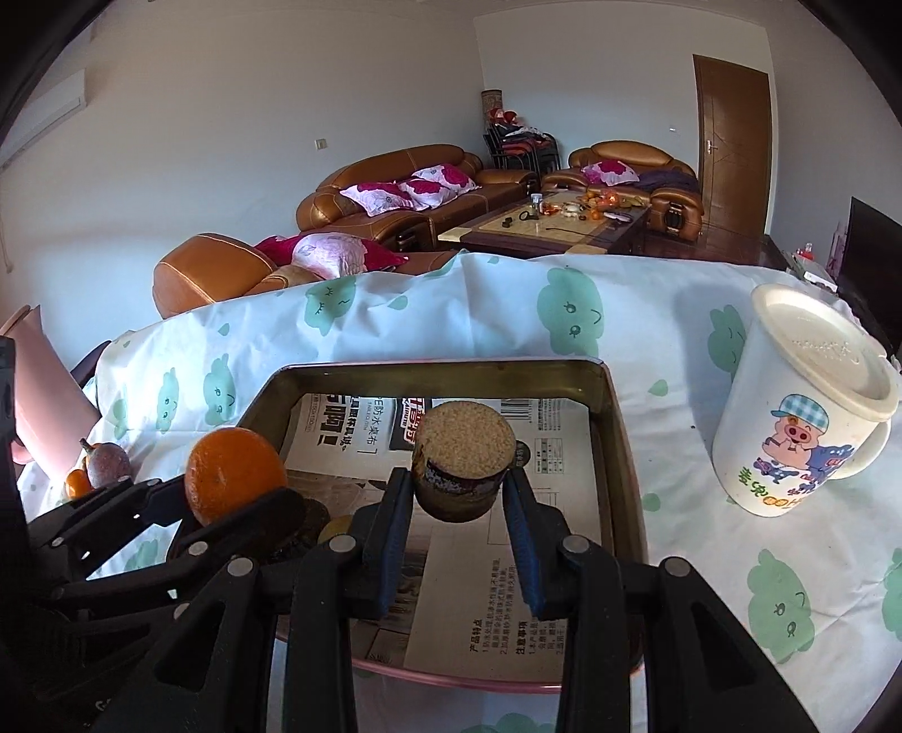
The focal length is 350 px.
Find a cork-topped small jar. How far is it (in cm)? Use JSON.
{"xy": [465, 446], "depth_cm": 11.3}
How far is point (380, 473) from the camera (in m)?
0.190
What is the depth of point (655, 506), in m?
0.149
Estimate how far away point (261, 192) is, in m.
1.924
